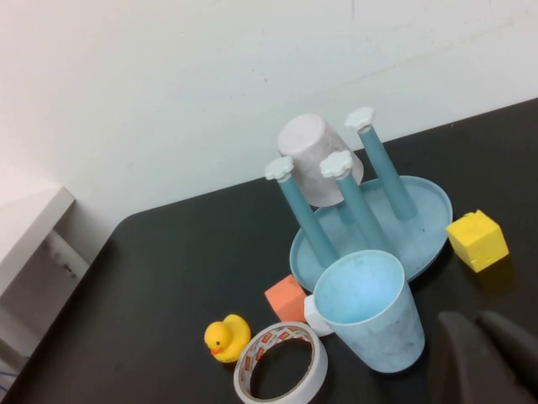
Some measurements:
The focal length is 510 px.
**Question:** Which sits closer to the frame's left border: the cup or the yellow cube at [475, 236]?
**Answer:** The cup

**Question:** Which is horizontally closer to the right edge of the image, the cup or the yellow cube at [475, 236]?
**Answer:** The yellow cube

